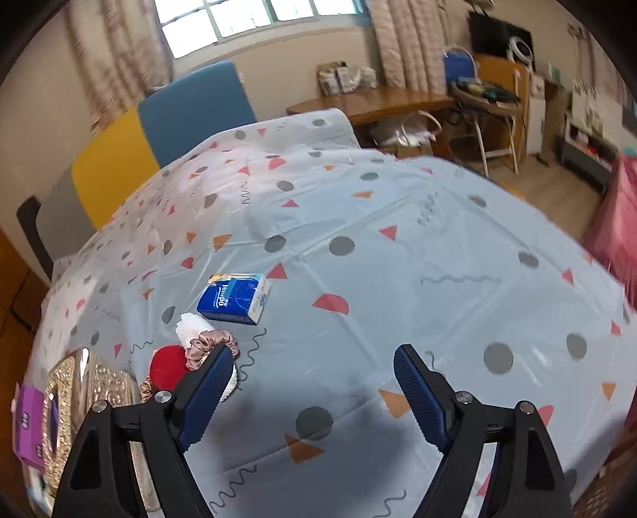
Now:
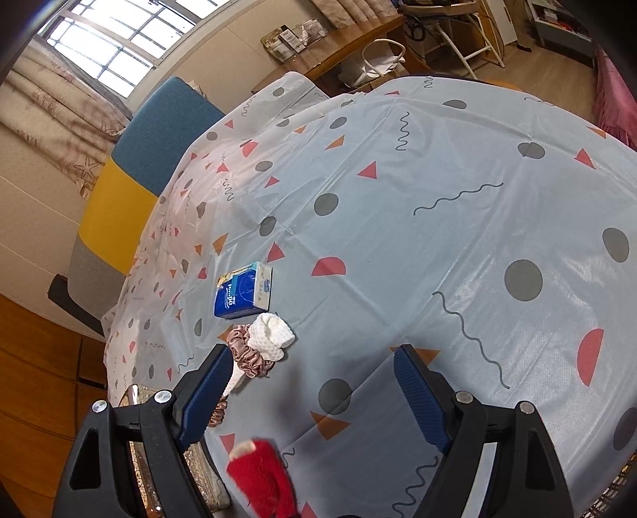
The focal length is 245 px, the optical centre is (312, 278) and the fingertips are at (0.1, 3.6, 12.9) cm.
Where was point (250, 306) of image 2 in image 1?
[243, 314]
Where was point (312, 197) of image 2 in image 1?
[330, 234]
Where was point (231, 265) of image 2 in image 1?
[227, 266]
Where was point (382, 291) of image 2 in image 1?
[380, 339]
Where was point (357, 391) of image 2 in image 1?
[338, 423]
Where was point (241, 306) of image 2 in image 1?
[232, 311]
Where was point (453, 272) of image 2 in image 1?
[445, 339]
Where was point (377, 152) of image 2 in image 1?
[400, 217]
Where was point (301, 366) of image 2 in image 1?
[283, 386]
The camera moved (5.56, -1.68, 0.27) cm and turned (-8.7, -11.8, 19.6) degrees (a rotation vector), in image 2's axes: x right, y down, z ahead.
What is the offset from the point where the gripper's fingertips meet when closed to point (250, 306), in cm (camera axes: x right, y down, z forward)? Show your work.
In image 1: (243, 314)
Lens distortion: small
Corrected for the turn = (243, 314) rotated by (8.7, 11.8, -19.6) degrees = (304, 288)
Disparity in x = 304 - 250 = 54 px
Pixels from centre = 304 - 312 = -8 px
Depth = (focal length × move right - pixels from centre × move ahead) / disparity = (245 × 5.56 - (-8) × 0.27) / 54 = (1362.2 - (-2.16)) / 54 = 1364.36 / 54 = 25.3 cm
Right of the camera ≈ -6.6 cm
Down from the camera ≈ 3.0 cm
From the fingertips = (right, down, depth) - fingertips = (-6.6, 3.0, 25.3) - (0.1, 3.6, 12.9) = (-6.7, -0.6, 12.4) cm
Would the fingertips close on that exact spot? no
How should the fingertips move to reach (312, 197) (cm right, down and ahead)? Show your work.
In image 1: (330, 234)
Lens distortion: small
Corrected for the turn = (330, 234) rotated by (8.7, 11.8, -19.6) degrees = (359, 180)
Disparity in x = 359 - 312 = 47 px
Pixels from centre = 359 - 312 = 47 px
Depth = (focal length × move right - pixels from centre × move ahead) / disparity = (245 × 5.56 - 47 × 0.27) / 47 = (1362.2 - 12.69) / 47 = 1349.51 / 47 = 28.7 cm
Right of the camera ≈ 0.0 cm
Down from the camera ≈ -9.9 cm
From the fingertips = (right, down, depth) - fingertips = (0.0, -9.9, 28.7) - (0.1, 3.6, 12.9) = (-0.1, -13.5, 15.8) cm
Would the fingertips close on that exact spot? no
